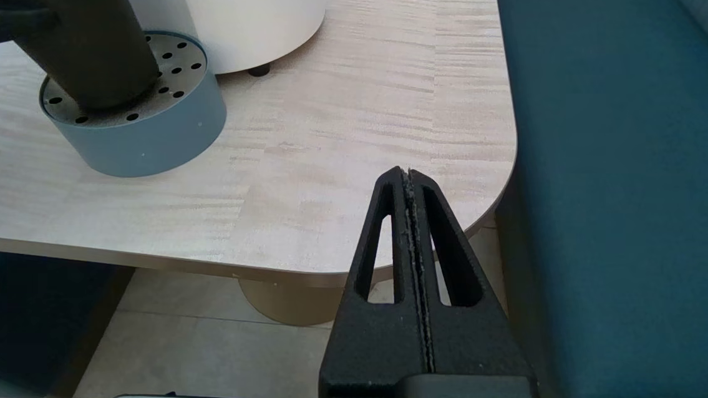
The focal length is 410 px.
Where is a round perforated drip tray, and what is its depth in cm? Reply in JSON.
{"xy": [155, 130], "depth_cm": 28.1}
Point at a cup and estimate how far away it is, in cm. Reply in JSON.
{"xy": [86, 48], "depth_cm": 24.1}
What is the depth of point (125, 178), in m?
0.304
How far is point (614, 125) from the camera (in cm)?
77.7
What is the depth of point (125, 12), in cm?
25.3
